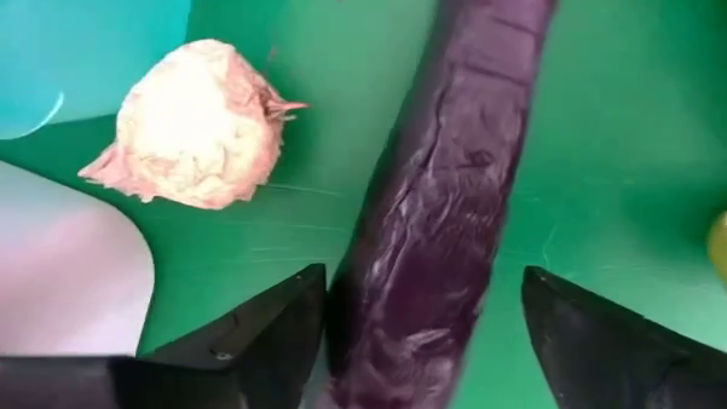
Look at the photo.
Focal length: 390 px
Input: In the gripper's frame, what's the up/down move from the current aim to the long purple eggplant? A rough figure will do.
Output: Shift 1 cm up to line up.
